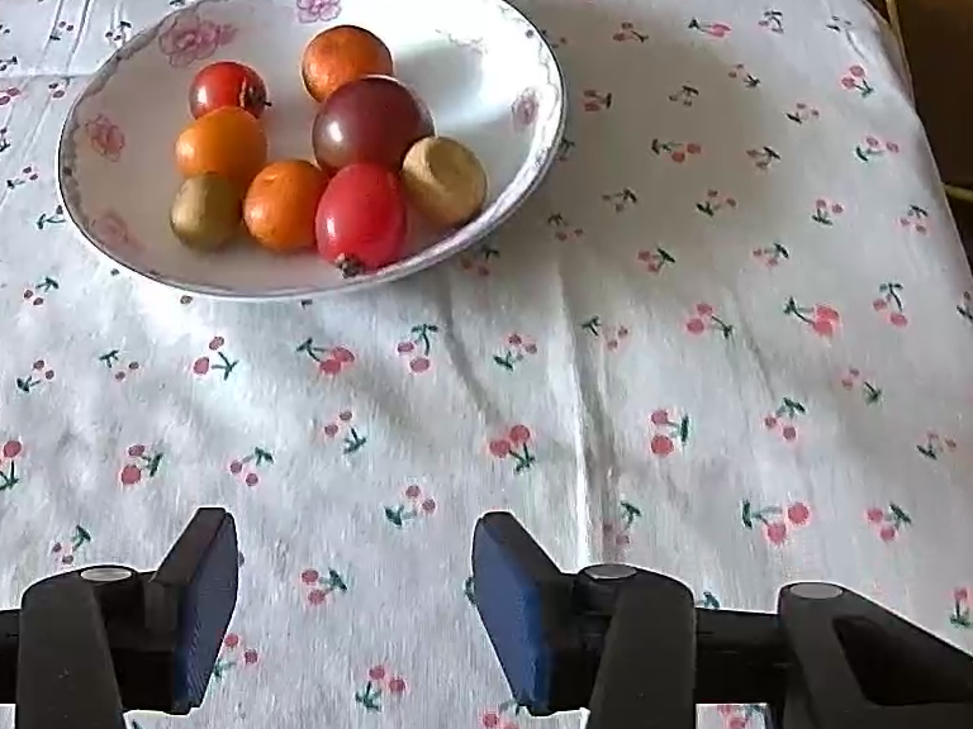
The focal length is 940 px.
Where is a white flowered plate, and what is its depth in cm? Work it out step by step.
Pixel: (466, 49)
Endpoints: (59, 176), (562, 89)
Size in the image = √((562 - 59)² + (176 - 89)²) = 510 px
Physical size ≈ 17.9 cm
Depth = focal length × physical size / size in the image = 940 × 17.9 / 510 = 33.0 cm
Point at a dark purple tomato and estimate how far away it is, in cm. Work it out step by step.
Pixel: (374, 118)
Endpoints: (314, 124), (432, 124)
Size in the image = 432 - 314 = 118 px
Physical size ≈ 3.9 cm
Depth = focal length × physical size / size in the image = 940 × 3.9 / 118 = 31.1 cm
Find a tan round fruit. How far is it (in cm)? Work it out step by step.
Pixel: (445, 181)
Endpoints: (416, 208), (472, 153)
Size in the image = √((472 - 416)² + (208 - 153)²) = 78 px
Physical size ≈ 2.6 cm
Depth = focal length × physical size / size in the image = 940 × 2.6 / 78 = 31.3 cm
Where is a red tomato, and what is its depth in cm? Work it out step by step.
Pixel: (360, 215)
Endpoints: (361, 163), (361, 272)
Size in the image = 272 - 163 = 109 px
Physical size ≈ 3.5 cm
Depth = focal length × physical size / size in the image = 940 × 3.5 / 109 = 30.2 cm
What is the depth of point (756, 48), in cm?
36.0
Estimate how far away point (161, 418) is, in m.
0.291
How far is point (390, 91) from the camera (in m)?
0.307
